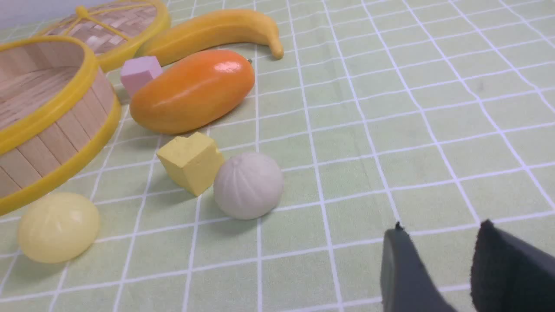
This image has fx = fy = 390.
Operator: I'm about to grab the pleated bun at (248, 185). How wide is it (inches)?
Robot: ~2.0 in
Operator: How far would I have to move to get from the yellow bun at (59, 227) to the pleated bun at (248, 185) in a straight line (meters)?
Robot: ~0.136 m
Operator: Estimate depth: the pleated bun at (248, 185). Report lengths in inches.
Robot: ~10.6 in
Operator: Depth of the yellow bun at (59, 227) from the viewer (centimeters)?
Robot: ~27.6 cm
